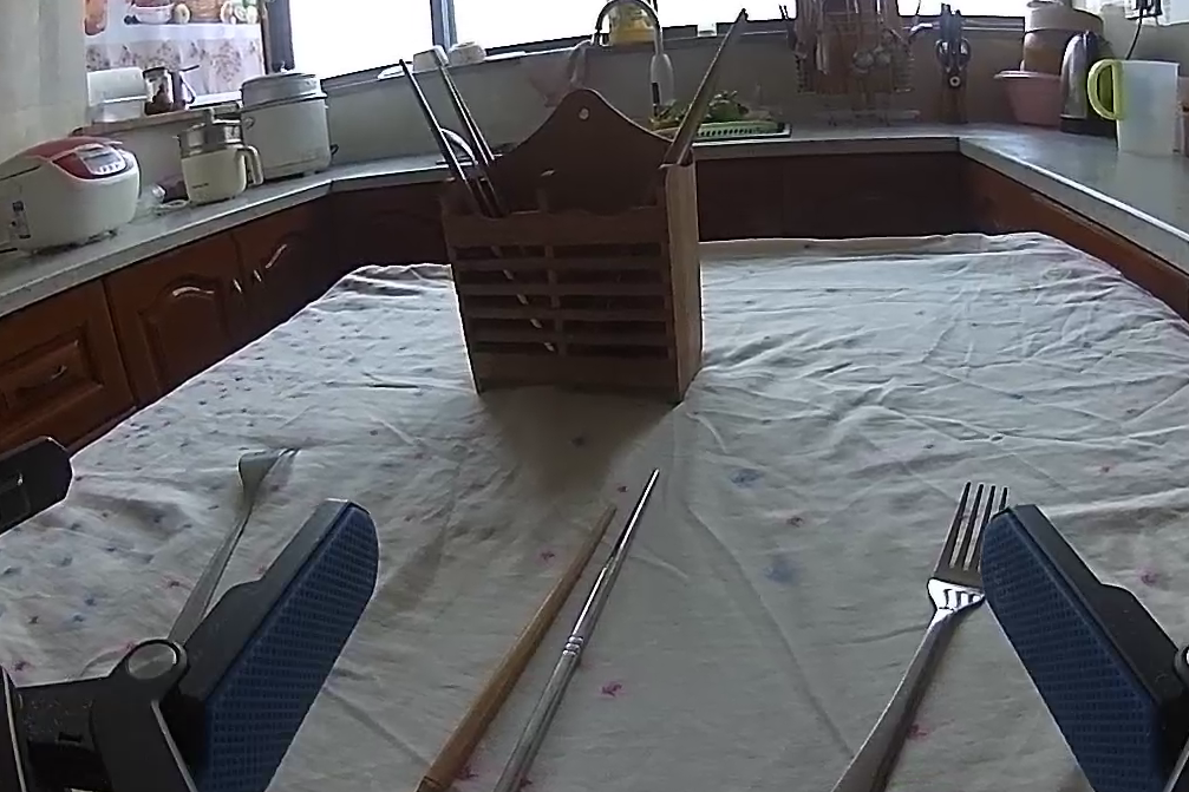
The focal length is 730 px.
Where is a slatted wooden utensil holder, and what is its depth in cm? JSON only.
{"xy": [576, 292], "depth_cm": 42.6}
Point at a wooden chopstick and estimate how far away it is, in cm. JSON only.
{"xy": [438, 777], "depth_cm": 17.3}
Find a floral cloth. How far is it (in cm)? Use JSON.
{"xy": [871, 378], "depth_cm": 43.2}
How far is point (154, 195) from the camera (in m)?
1.458
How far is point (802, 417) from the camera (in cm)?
39.4
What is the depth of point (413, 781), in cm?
17.2
